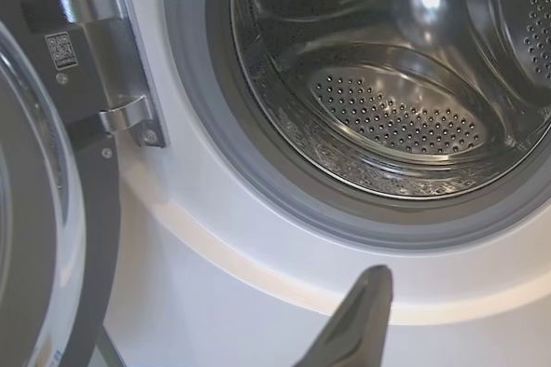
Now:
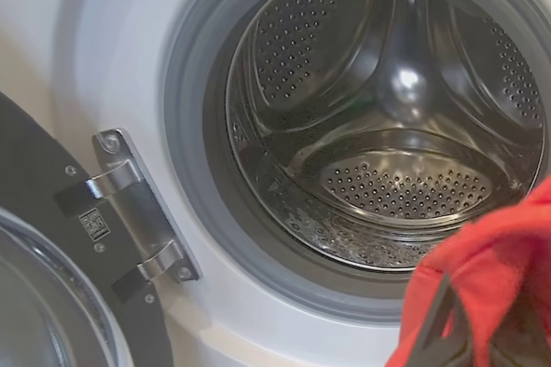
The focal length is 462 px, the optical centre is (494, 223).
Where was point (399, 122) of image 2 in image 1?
[408, 42]
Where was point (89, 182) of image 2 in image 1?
[64, 0]
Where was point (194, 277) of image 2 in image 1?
[159, 143]
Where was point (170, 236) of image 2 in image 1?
[142, 90]
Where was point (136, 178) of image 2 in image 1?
[118, 13]
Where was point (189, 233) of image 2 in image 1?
[165, 93]
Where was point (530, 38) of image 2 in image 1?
out of view
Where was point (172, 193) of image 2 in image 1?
[155, 42]
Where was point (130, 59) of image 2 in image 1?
out of view
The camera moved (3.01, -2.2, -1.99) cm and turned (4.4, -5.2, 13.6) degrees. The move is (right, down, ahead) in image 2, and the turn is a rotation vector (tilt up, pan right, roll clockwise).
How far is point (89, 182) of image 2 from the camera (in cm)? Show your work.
In image 1: (64, 0)
Lens distortion: too large to triangulate
Depth by eye: about 32.8 cm
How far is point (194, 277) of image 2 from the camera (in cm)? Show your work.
In image 1: (159, 143)
Lens distortion: too large to triangulate
Depth by eye: about 40.5 cm
